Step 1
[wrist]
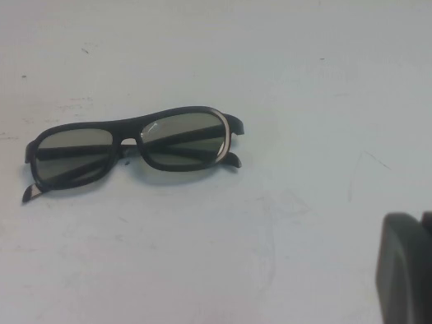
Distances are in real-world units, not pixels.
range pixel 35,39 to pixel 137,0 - 115 millimetres
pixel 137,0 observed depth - 529 millimetres
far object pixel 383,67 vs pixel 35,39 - pixel 35,39
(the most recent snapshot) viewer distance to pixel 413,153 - 326 millimetres
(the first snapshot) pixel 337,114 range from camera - 361 millimetres
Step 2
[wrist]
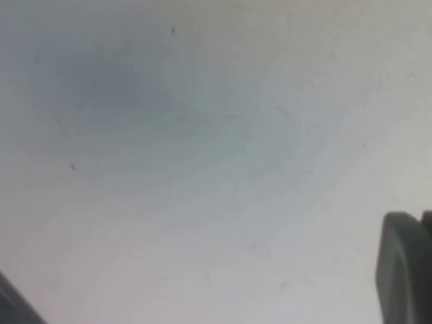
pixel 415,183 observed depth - 247 millimetres
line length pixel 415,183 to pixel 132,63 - 157 millimetres
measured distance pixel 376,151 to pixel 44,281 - 187 millimetres
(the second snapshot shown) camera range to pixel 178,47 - 257 millimetres
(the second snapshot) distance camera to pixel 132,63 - 260 millimetres
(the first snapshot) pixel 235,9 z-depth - 496 millimetres
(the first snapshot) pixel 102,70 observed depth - 430 millimetres
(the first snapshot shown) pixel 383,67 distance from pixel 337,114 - 73 millimetres
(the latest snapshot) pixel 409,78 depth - 245 millimetres
